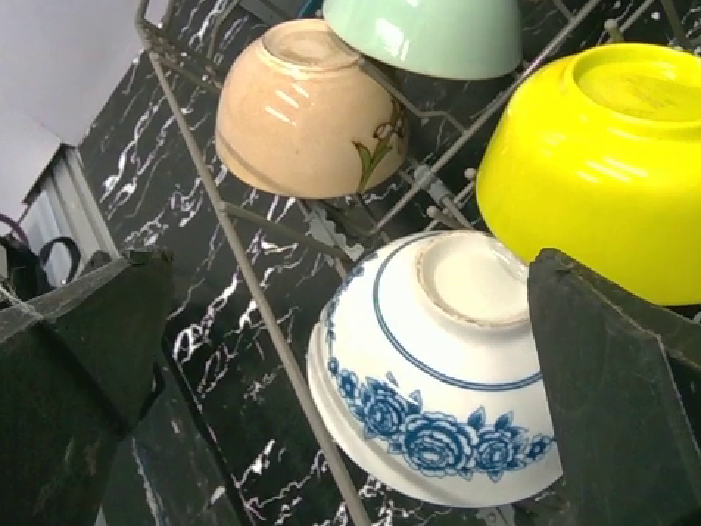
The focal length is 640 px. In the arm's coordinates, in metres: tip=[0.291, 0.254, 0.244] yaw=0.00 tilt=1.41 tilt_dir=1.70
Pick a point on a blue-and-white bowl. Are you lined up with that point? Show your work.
Blue-and-white bowl: at (421, 355)
Spot straight below the gripper: (639, 395)
Offset right in the image ~ -0.029 m
Offset up in the image ~ -0.003 m
Image right, in the arm's axes = (cos(yaw), sin(yaw)) = (cos(0.00), sin(0.00)) = (1.000, 0.000)
Image up, in the arm's axes = (-sin(yaw), cos(yaw)) = (0.000, 1.000)
Move = offset right * image right + offset up * image up = -0.029 * (1.000, 0.000) + (-0.003) * (0.000, 1.000) = (-0.029, -0.003) m
Target = tip + move = (0.291, 0.254) + (-0.029, -0.003) = (0.262, 0.251) m
Distance to move = sqrt((-0.029)**2 + (-0.003)**2) = 0.029 m
Lined up (within 0.02 m)? 0.029 >= 0.02, so no
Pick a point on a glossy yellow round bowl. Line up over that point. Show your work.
Glossy yellow round bowl: at (631, 180)
Spot straight below the gripper: (639, 395)
Offset right in the image ~ 0.050 m
Offset up in the image ~ 0.040 m
Image right, in the arm's axes = (cos(yaw), sin(yaw)) = (cos(0.00), sin(0.00)) = (1.000, 0.000)
Image up, in the arm's axes = (-sin(yaw), cos(yaw)) = (0.000, 1.000)
Move = offset right * image right + offset up * image up = 0.050 * (1.000, 0.000) + 0.040 * (0.000, 1.000) = (0.050, 0.040) m
Target = tip + move = (0.291, 0.254) + (0.050, 0.040) = (0.341, 0.294) m
Distance to move = sqrt(0.050**2 + 0.040**2) = 0.064 m
Lined up already (within 0.02 m)? 0.064 >= 0.02, so no
